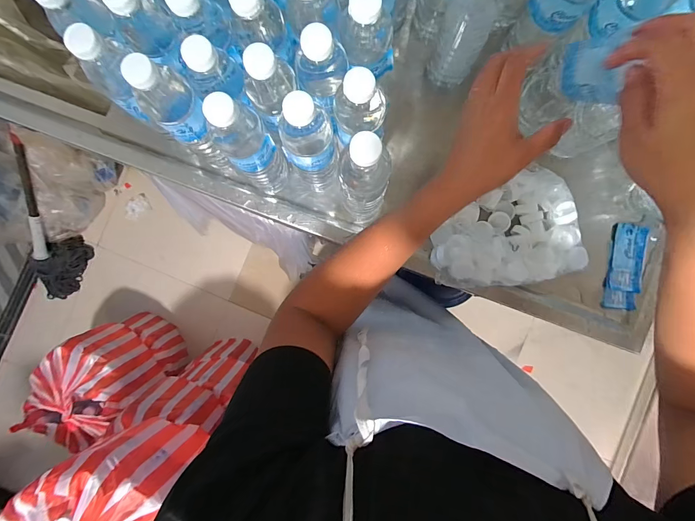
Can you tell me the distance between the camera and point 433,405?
0.25 meters

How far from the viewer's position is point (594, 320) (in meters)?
0.51

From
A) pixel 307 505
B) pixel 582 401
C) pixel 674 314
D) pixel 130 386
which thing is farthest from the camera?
pixel 582 401

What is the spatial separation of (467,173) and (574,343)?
1.36 metres

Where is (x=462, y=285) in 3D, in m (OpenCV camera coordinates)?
(0.170, 0.036, 0.492)

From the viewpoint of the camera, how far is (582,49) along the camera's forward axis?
0.28 meters

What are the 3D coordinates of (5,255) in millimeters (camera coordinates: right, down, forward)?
(-1491, -23, 1484)

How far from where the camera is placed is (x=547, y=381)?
4.639 ft

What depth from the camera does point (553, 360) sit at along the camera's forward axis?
4.582ft

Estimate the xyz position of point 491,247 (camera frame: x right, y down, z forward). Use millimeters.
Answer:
(211, -19, 488)

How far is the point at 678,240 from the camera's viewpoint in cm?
26.4

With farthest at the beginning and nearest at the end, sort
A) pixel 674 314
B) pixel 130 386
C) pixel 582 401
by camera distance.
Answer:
pixel 582 401, pixel 130 386, pixel 674 314

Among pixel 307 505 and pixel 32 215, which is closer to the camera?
pixel 307 505

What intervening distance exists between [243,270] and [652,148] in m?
1.41

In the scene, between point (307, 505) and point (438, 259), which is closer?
point (307, 505)

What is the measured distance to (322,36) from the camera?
32.7 cm

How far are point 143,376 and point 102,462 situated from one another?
0.57 meters

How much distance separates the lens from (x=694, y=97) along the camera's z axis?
22.3 centimetres

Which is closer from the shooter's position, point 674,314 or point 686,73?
point 686,73

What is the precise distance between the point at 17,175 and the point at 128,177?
0.36 m

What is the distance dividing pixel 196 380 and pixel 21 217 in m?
0.96

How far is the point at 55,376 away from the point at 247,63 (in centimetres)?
115.7

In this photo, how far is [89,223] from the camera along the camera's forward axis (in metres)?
1.50
